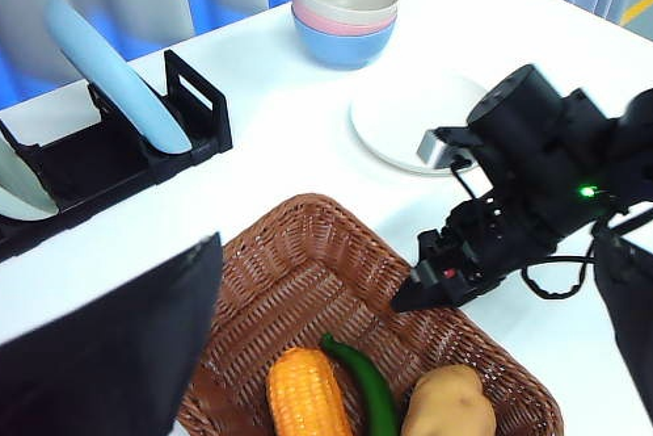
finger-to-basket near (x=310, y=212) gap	0.436 metres
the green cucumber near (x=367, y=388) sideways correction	left 0.034 metres
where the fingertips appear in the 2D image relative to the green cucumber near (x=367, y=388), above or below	above
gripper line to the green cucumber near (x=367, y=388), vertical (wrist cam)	down 0.291 metres
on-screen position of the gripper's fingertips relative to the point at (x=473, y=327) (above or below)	above
